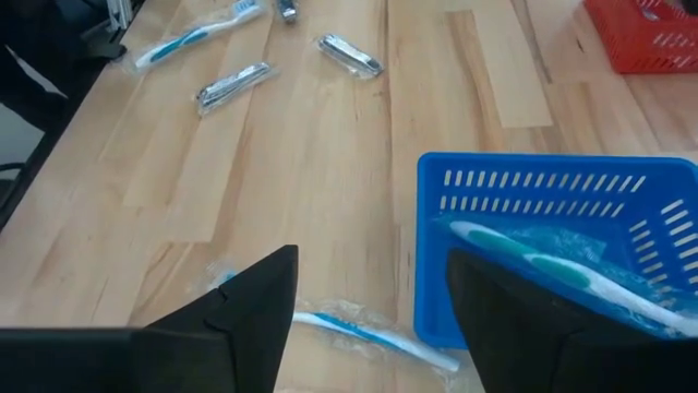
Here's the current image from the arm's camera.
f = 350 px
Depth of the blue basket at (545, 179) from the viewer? 0.22 metres
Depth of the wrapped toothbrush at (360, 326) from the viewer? 0.22 metres
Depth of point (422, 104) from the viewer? 0.32 metres
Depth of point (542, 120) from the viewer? 0.30 metres
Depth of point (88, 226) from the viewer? 0.29 metres
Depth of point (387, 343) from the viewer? 0.21 metres
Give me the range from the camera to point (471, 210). 0.25 metres
